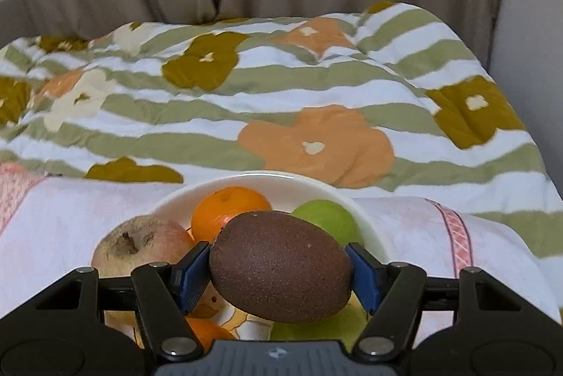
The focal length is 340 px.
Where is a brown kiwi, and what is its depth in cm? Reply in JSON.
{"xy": [281, 266], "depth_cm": 11.3}
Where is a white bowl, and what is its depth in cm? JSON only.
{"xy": [355, 207], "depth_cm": 21.8}
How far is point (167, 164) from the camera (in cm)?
60.3
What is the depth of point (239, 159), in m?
0.576
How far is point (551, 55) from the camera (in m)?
0.628
